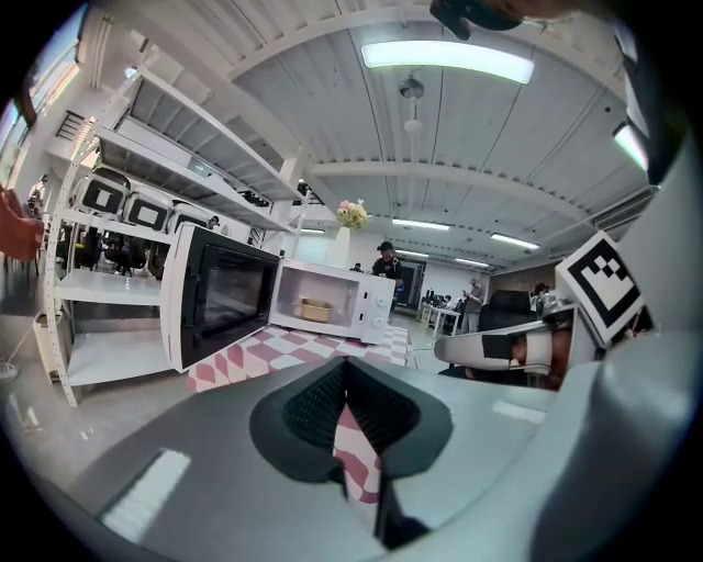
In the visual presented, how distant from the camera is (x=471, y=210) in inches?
107.53

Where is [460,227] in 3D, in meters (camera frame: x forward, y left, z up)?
(3.431, -2.691, 1.209)

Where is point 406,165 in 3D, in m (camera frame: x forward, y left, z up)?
(2.098, -0.869, 1.675)

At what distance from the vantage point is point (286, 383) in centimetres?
6.6

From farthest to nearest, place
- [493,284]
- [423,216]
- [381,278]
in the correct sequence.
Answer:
[493,284]
[423,216]
[381,278]

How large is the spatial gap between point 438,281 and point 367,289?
457.9 cm

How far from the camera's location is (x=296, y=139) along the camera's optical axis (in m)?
2.01

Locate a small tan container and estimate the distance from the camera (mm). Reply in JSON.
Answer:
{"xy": [314, 310], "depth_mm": 566}

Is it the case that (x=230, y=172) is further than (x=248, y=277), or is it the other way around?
(x=230, y=172)

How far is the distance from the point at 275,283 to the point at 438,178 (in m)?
2.59

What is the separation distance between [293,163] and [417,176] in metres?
1.83

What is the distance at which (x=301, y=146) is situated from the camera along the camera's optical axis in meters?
2.12

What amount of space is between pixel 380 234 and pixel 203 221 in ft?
13.89

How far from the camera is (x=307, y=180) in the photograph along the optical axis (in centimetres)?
278.4

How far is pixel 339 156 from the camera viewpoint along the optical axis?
2316 millimetres

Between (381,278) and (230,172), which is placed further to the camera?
(230,172)

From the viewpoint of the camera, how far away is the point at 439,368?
6.911 ft

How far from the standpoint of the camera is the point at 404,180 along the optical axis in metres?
2.51
